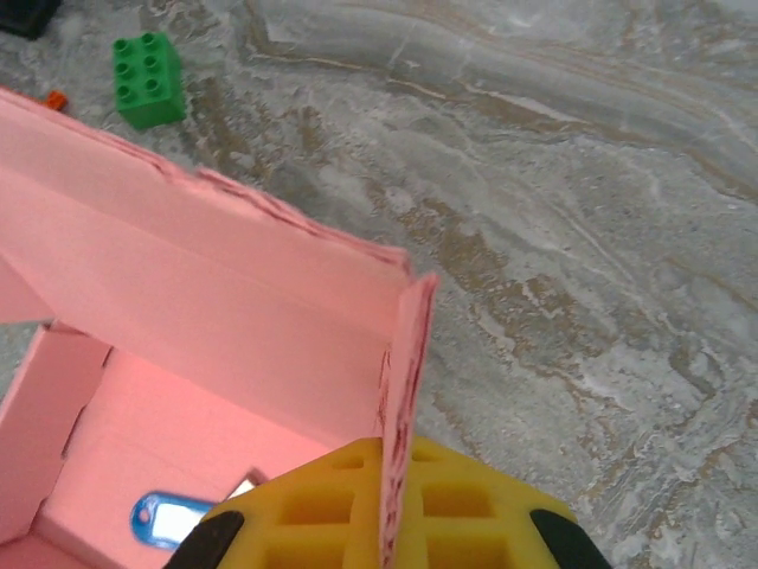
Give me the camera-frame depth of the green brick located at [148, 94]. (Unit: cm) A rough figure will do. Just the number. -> 26
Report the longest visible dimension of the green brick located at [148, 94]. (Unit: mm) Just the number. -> 50
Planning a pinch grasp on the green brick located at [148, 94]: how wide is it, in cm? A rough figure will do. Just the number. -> 4
